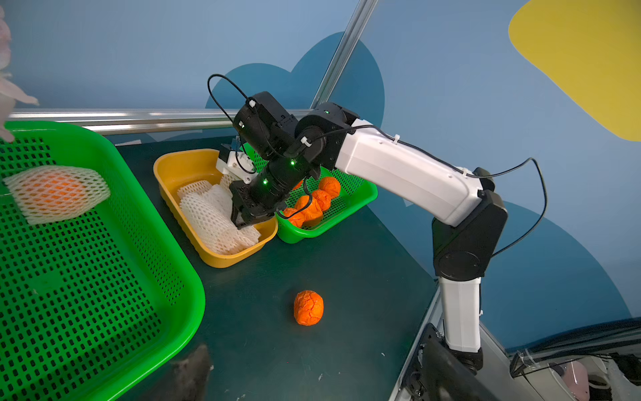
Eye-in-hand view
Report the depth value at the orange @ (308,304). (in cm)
About 42.1 centimeters
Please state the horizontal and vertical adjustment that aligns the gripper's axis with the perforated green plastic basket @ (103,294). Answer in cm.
Left: 30.4 centimeters / down: 15.3 centimeters
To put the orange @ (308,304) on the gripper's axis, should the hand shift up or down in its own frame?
Down
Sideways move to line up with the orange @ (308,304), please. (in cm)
Left: 1.6 centimeters
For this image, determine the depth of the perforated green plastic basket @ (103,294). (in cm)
About 31.8 centimeters
